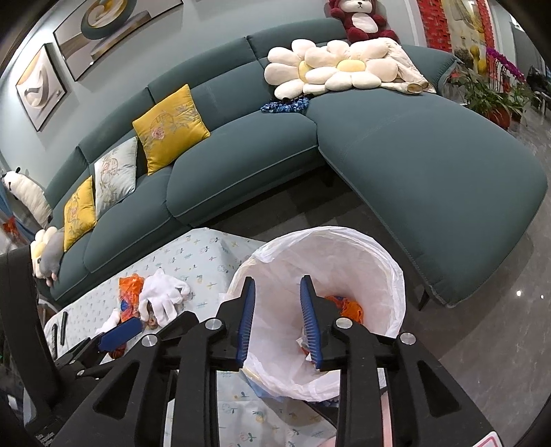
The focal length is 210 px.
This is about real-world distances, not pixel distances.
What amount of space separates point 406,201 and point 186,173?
0.83 meters

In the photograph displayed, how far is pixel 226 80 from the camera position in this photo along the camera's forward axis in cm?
102.3

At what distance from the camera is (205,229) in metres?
0.48

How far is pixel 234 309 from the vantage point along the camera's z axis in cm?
9.3

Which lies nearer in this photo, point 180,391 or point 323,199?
point 180,391

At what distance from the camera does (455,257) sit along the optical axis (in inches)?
12.36

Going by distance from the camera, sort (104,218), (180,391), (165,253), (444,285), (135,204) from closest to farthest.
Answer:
(180,391) → (444,285) → (165,253) → (135,204) → (104,218)

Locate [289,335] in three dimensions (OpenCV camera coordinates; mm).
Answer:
(28, 229, 432)

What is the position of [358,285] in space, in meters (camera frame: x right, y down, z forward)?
(0.153, 0.102, 0.372)

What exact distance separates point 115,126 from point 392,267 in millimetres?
1634

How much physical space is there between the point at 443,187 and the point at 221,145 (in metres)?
0.84

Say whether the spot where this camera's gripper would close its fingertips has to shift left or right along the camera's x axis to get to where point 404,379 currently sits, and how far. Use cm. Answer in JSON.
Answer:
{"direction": "right", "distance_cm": 4.2}

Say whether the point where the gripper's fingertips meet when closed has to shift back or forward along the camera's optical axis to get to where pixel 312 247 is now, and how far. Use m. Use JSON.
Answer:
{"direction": "forward", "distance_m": 0.221}

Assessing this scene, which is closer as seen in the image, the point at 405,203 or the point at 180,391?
the point at 180,391

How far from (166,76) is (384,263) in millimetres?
1480

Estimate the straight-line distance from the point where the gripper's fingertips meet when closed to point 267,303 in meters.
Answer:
0.28

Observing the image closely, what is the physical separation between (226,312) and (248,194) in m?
0.81

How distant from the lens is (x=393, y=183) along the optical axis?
0.45 meters

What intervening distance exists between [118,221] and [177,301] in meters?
0.80

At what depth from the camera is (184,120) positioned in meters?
0.94

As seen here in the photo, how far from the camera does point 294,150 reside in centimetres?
79.0

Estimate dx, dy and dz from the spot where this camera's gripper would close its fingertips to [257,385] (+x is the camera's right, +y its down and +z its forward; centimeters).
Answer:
(-2.7, 17.3, 10.5)

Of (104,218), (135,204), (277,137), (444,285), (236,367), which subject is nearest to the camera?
(236,367)

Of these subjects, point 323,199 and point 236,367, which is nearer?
point 236,367

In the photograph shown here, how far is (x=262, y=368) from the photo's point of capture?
0.752 ft

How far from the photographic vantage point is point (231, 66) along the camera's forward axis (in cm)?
101.1

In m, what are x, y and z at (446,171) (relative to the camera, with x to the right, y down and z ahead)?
(0.423, -0.149, 0.392)
